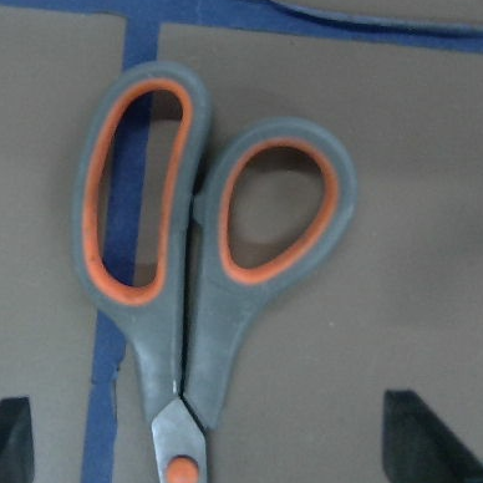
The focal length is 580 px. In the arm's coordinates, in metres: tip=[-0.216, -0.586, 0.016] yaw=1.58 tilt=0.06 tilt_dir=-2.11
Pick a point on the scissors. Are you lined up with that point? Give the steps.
Scissors: pixel (184, 382)
Spot straight below the gripper: (202, 391)
Error right in the image ≈ -0.005 m
Error up in the image ≈ 0.002 m
Image right, in the arm's axes = (cos(yaw), sin(yaw)) = (cos(1.58), sin(1.58)) = (-0.009, 1.000)
Image up, in the arm's axes = (-sin(yaw), cos(yaw)) = (-1.000, -0.009)
Move = error right · image right + error up · image up = -0.005 · (-0.009, 1.000) + 0.002 · (-1.000, -0.009) = (-0.002, -0.005) m
Target = tip + move = (-0.216, -0.586) + (-0.002, -0.005) = (-0.218, -0.591) m
Length of the move = √((-0.002)² + (-0.005)²) = 0.005 m
Lined up (within 0.02 m)? 0.005 < 0.02, so yes
